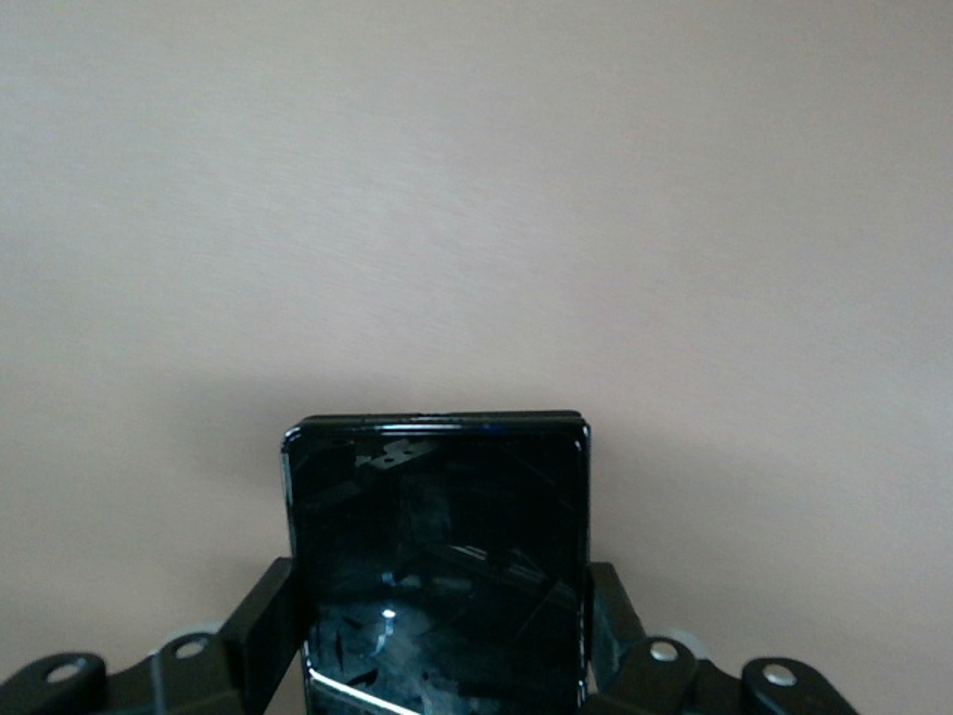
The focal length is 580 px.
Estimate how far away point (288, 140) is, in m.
0.190
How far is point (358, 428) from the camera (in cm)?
13.1
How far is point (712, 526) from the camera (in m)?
0.205
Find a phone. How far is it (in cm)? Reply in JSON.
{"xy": [438, 528], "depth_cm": 13.1}
